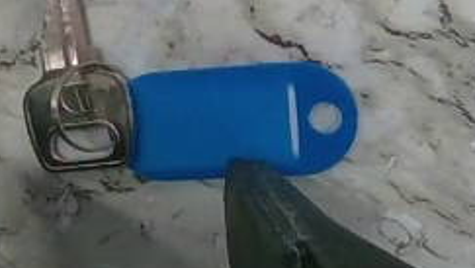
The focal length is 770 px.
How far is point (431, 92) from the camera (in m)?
0.143
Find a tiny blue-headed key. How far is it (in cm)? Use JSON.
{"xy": [172, 124], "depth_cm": 15.2}
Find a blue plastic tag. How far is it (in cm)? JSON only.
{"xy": [286, 116], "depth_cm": 14.6}
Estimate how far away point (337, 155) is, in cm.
14.7
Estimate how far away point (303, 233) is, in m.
0.103
